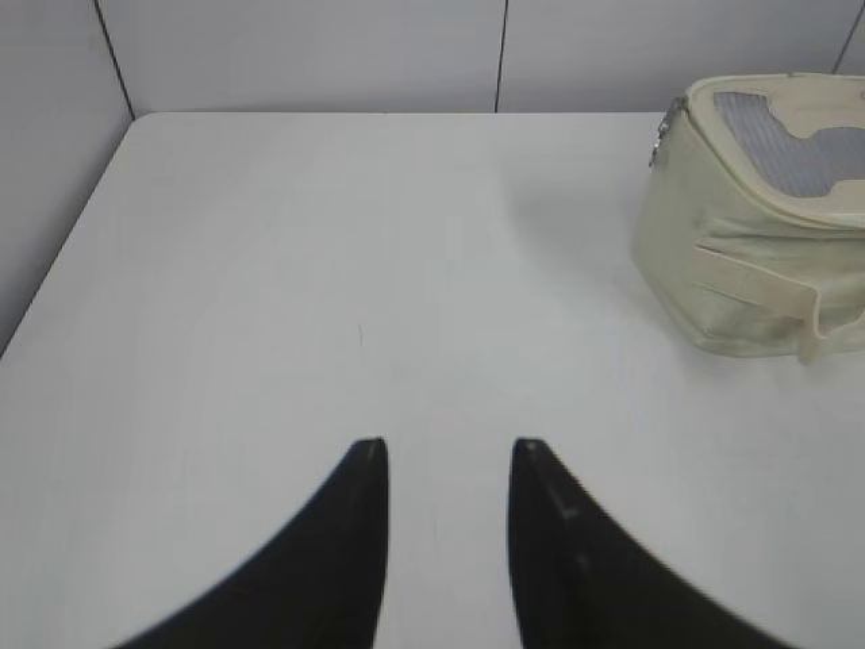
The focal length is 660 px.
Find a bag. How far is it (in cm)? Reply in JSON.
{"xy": [757, 257], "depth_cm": 33.0}
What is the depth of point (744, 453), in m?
0.341
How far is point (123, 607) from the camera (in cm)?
27.9
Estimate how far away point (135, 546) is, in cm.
29.7
